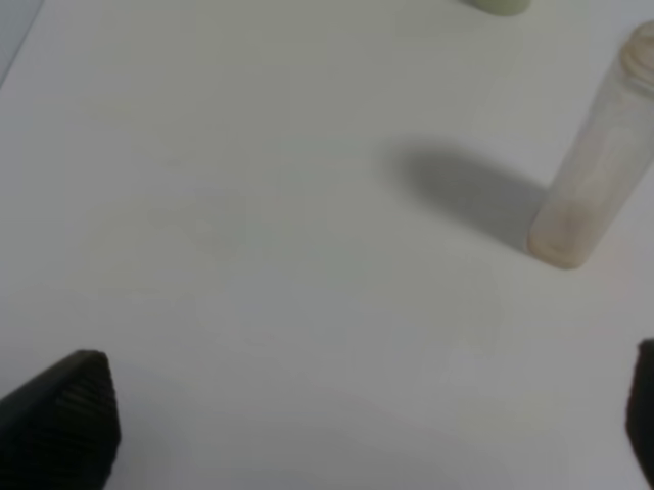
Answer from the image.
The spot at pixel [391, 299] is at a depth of 38.1 centimetres.
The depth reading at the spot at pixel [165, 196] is 41.4 centimetres.
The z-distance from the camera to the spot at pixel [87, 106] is 45.6 centimetres.
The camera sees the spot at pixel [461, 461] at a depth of 32.8 centimetres.
